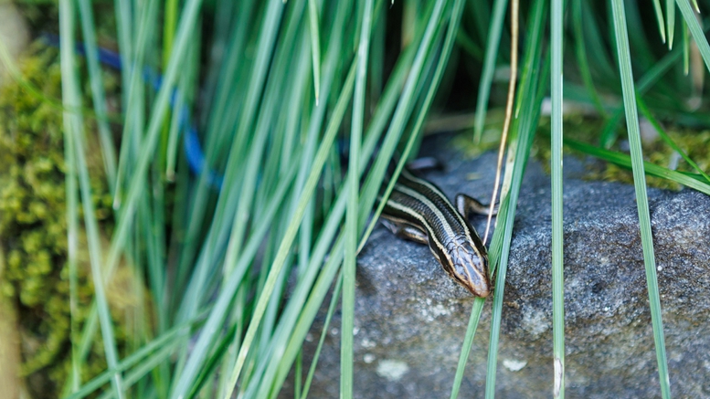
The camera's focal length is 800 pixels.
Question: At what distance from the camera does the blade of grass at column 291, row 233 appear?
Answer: Approximately 16.3 centimetres.

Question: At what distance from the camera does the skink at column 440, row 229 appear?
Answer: Approximately 18.9 centimetres.

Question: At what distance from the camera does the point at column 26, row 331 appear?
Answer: Approximately 22.6 centimetres.

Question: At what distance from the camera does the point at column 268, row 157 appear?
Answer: Approximately 20.6 centimetres.

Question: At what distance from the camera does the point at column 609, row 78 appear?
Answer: Approximately 23.0 centimetres.

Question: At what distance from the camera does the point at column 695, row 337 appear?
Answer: Approximately 17.5 centimetres.

